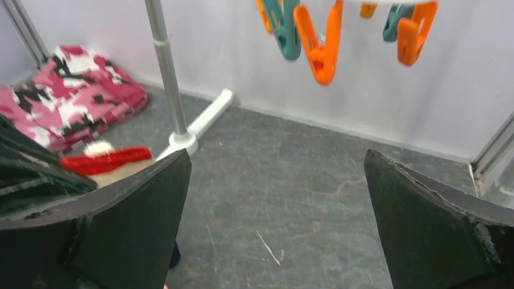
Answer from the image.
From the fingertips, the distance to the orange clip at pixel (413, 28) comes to 0.136 meters.
